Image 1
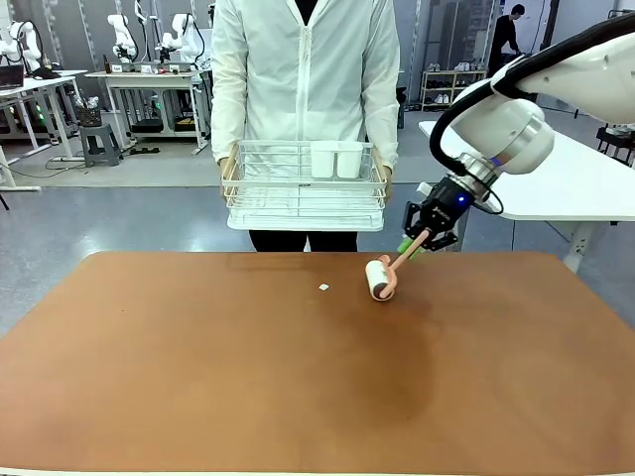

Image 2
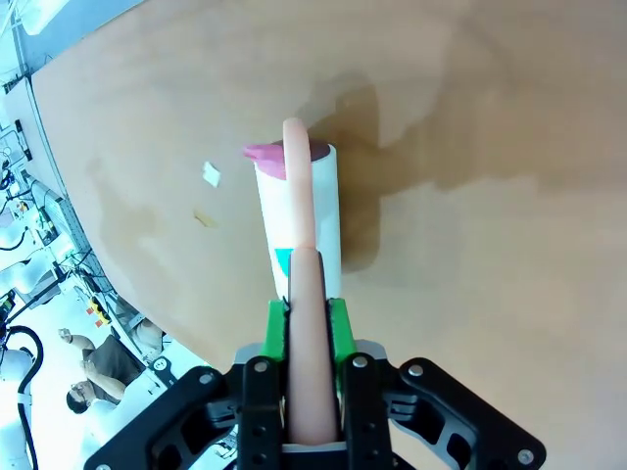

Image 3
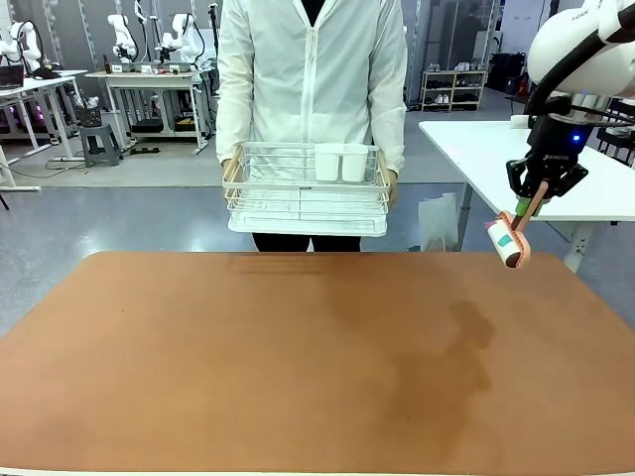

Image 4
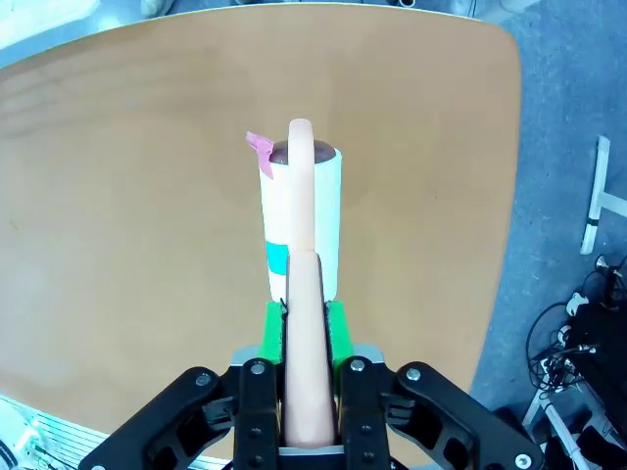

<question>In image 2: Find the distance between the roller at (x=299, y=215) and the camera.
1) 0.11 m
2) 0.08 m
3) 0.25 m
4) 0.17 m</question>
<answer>4</answer>
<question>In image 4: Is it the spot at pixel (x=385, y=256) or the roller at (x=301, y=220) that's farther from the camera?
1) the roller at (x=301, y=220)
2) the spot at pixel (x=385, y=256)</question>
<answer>2</answer>
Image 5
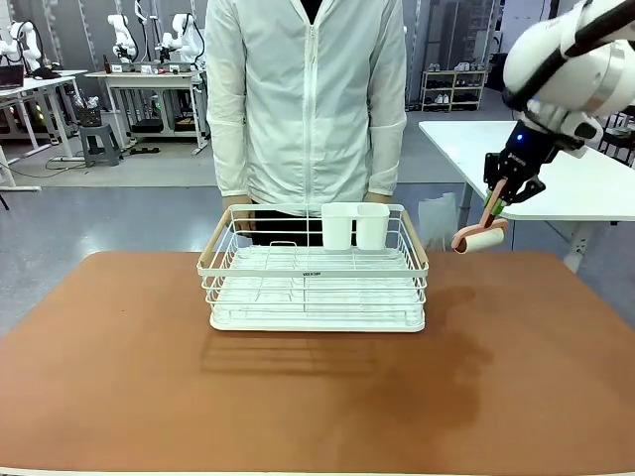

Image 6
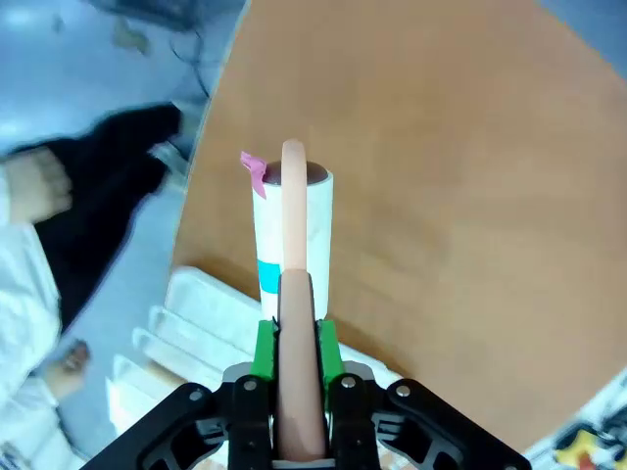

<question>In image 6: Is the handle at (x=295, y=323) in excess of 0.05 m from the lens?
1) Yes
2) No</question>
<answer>1</answer>
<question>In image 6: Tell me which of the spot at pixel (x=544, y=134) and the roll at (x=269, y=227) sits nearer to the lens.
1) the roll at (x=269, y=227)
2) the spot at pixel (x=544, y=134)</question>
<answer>1</answer>
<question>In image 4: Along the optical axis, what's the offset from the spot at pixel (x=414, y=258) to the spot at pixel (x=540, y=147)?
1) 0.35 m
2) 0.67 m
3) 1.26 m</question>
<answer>2</answer>
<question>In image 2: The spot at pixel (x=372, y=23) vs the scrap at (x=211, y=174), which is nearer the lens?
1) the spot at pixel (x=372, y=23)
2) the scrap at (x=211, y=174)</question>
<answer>1</answer>
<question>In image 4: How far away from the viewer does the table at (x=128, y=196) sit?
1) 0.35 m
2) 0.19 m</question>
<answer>1</answer>
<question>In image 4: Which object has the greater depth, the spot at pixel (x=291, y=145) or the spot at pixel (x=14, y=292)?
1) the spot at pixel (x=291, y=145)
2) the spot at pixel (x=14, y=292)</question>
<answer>2</answer>
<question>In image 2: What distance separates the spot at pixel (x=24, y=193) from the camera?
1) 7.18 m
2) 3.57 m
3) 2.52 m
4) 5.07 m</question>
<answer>3</answer>
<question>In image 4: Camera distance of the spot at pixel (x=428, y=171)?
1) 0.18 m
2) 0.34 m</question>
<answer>2</answer>
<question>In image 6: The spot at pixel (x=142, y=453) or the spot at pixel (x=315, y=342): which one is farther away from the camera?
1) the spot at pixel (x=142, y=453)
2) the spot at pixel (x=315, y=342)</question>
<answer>2</answer>
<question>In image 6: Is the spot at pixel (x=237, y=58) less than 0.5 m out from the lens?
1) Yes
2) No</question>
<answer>1</answer>
